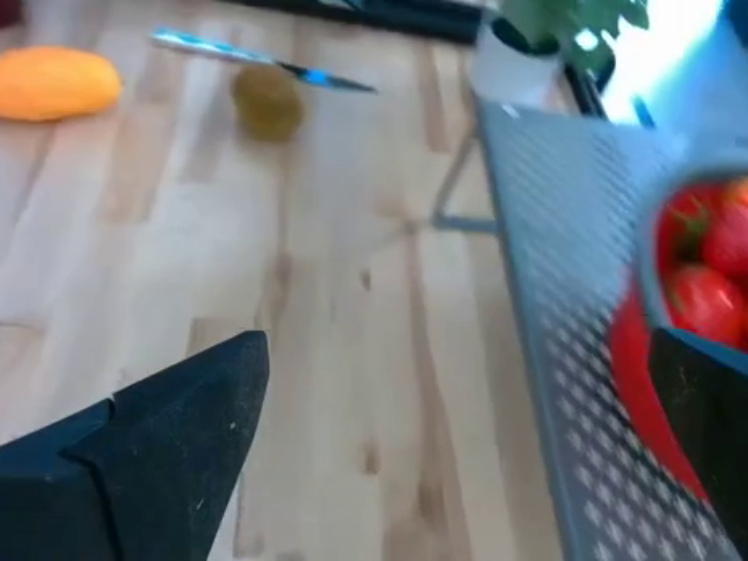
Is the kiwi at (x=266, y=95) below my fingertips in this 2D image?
no
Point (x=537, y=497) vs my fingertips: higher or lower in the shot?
lower
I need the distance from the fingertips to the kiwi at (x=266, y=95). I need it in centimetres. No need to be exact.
41 centimeters
